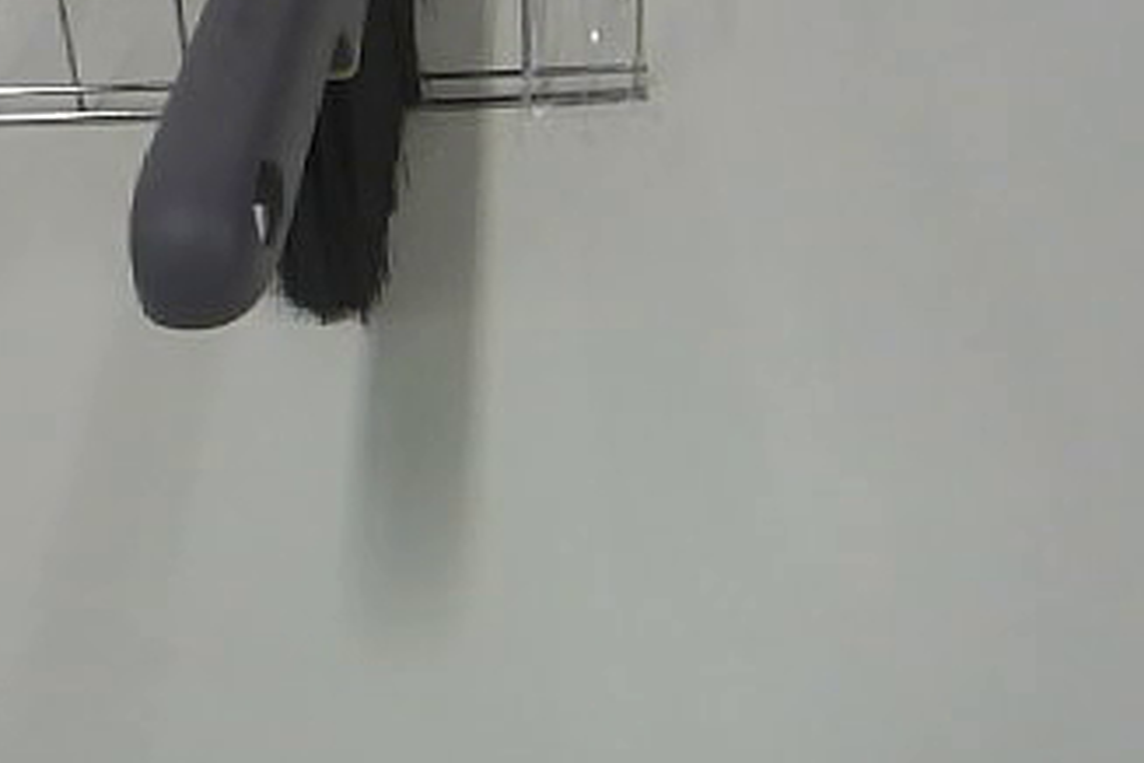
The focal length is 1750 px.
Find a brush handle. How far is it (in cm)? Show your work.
Pixel: (281, 29)
Edge pixels: (188, 56), (318, 106)
Size in the image = √((318 - 188)² + (106 - 56)²) = 139 px
Real size ≈ 2.9 cm
Depth = focal length × real size / size in the image = 1750 × 2.9 / 139 = 36.5 cm
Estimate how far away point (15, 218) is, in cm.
54.8
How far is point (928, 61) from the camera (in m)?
0.585
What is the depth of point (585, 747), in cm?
41.8
